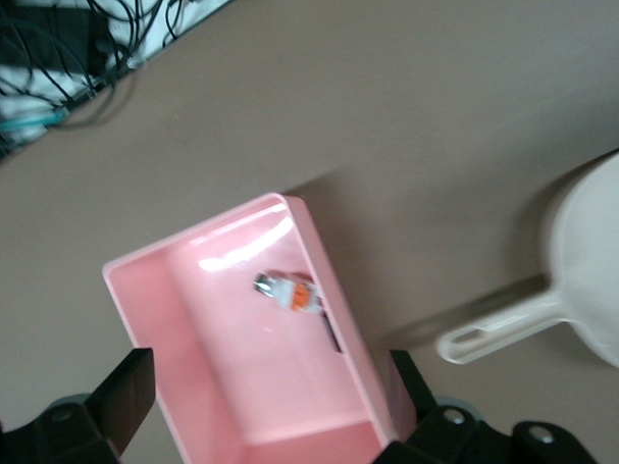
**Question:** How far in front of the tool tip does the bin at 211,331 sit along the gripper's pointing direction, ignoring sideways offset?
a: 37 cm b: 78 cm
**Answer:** a

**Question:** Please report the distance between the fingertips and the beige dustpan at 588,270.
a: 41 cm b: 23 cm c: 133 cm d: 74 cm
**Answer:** a

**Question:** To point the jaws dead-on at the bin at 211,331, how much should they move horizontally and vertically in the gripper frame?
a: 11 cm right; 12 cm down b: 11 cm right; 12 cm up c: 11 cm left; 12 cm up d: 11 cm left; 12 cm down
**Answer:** d

